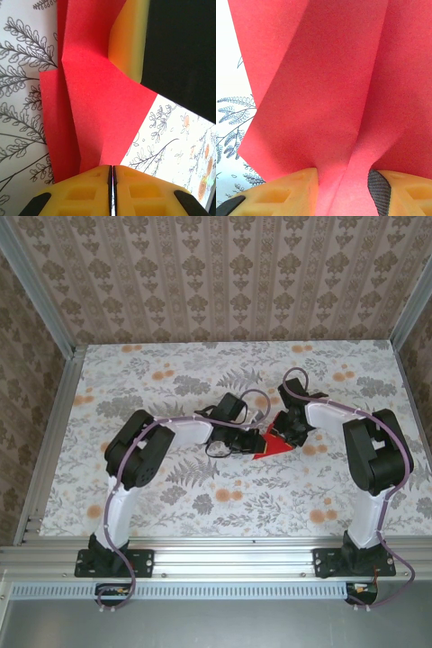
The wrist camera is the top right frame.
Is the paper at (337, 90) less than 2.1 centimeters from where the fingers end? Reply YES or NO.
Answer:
NO.
